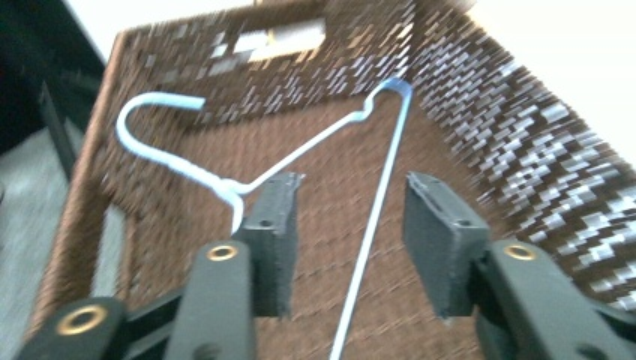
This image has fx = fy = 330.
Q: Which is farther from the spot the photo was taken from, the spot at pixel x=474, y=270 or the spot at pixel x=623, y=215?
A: Measured from the camera, the farther of the spot at pixel x=474, y=270 and the spot at pixel x=623, y=215 is the spot at pixel x=623, y=215.
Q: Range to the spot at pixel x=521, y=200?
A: The distance between the lens and the spot at pixel x=521, y=200 is 0.230 m.
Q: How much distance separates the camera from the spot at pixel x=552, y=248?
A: In this image, the depth of the spot at pixel x=552, y=248 is roughly 0.212 m.
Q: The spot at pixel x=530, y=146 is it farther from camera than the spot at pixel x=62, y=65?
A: Nope.
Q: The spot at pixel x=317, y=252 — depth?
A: The distance between the lens and the spot at pixel x=317, y=252 is 0.260 m.
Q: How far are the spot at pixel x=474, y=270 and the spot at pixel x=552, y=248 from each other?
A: As the crow flies, the spot at pixel x=474, y=270 to the spot at pixel x=552, y=248 is 0.185 m.
